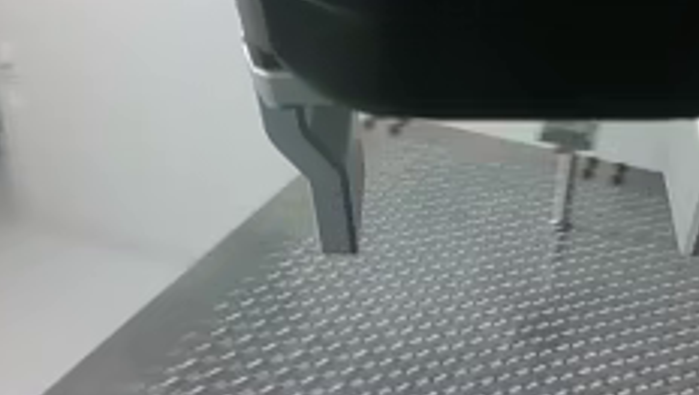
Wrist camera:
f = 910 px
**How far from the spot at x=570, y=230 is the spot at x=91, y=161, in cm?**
About 133.2cm.

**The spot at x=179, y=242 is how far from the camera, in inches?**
Estimated at 76.2in.

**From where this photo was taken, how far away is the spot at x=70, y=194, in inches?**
78.6in.

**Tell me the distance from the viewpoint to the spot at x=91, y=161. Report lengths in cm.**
192.4cm from the camera.

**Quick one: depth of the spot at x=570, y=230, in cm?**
That's 80.4cm.

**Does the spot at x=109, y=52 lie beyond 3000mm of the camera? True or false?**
False.

